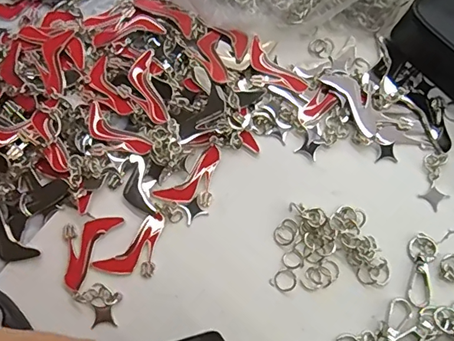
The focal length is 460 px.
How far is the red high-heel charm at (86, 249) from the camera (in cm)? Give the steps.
Endpoints: (118, 216), (69, 289)
True span ~ 5.0 cm
Apparent span = sqrt((118 - 69)**2 + (289 - 216)**2) = 88 px
Depth = focal length * true span / apparent span = 460 * 5.0 / 88 = 26.1 cm
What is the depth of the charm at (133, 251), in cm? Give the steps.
Endpoints: (99, 270), (164, 216)
True span ~ 4.7 cm
Apparent span = sqrt((164 - 99)**2 + (270 - 216)**2) = 85 px
Depth = focal length * true span / apparent span = 460 * 4.7 / 85 = 25.4 cm
